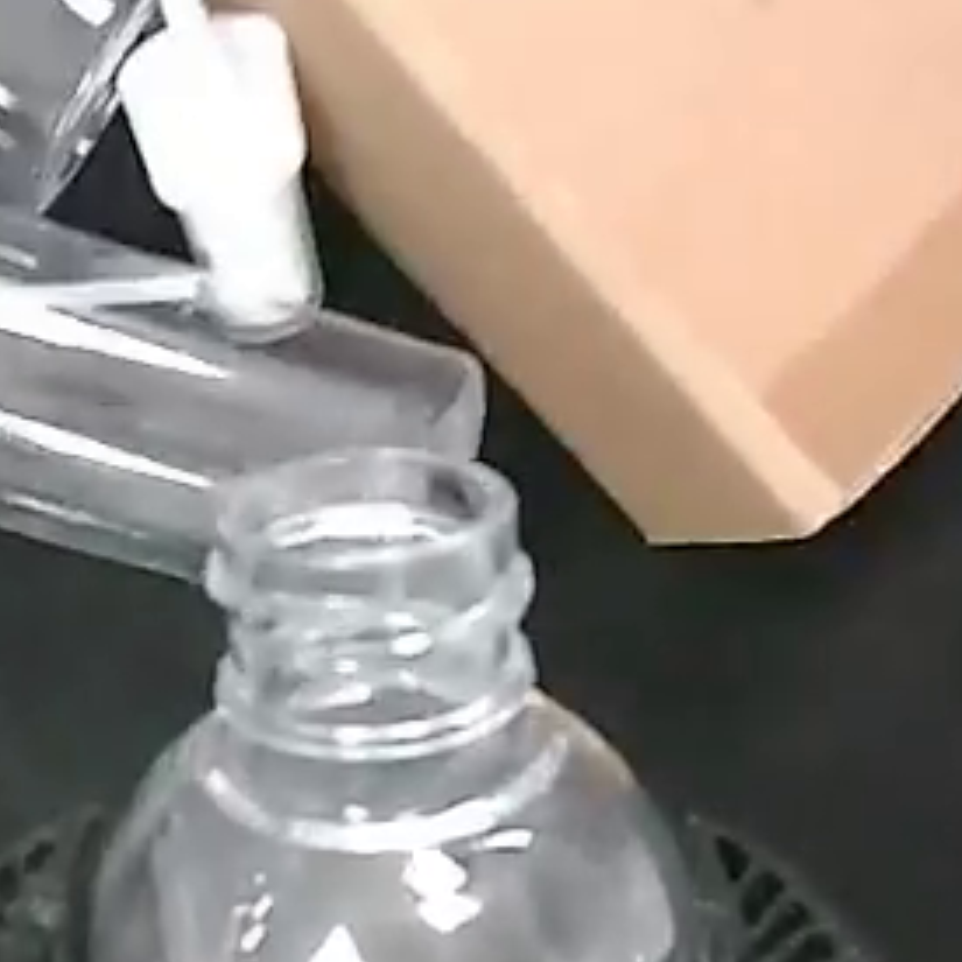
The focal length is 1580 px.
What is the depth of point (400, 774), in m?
0.11
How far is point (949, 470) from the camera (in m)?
0.27
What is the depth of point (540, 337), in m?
0.23
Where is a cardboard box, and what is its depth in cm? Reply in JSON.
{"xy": [743, 138], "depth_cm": 26.2}
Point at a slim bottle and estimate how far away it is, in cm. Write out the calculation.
Location: (82, 421)
Edges: (4, 528), (87, 235)
Span in pixels = √((87 - 4)² + (528 - 235)²) = 305 px
Physical span ≈ 4.1 cm
Depth = focal length · physical span / span in pixels = 1580 · 4.1 / 305 = 21.2 cm
